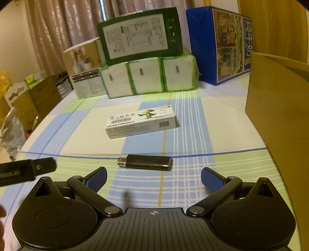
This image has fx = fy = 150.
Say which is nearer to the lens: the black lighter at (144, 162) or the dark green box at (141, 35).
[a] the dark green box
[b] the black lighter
b
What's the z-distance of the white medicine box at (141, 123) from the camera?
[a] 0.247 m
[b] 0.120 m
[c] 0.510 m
a
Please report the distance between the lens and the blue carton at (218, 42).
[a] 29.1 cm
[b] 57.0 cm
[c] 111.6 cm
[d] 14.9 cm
a
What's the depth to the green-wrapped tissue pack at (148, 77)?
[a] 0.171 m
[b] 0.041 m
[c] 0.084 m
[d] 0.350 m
d
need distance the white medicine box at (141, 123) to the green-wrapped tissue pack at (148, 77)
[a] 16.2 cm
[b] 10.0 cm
a
